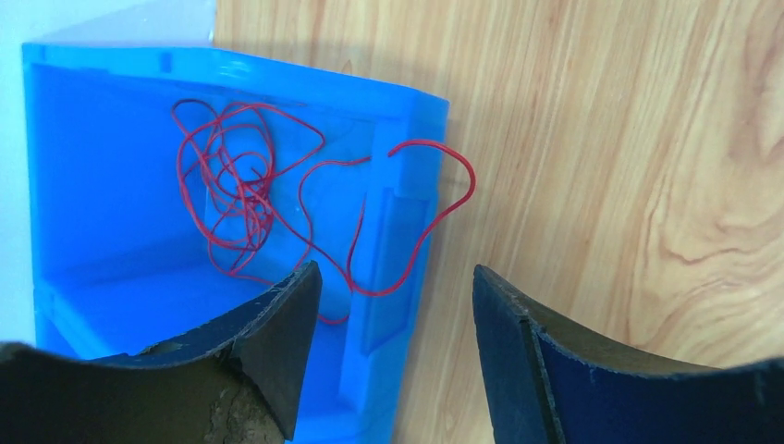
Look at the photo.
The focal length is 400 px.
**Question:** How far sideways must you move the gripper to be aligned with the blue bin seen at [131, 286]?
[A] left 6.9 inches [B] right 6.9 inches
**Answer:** A

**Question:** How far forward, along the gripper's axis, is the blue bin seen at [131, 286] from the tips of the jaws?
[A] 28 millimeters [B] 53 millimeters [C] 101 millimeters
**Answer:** B

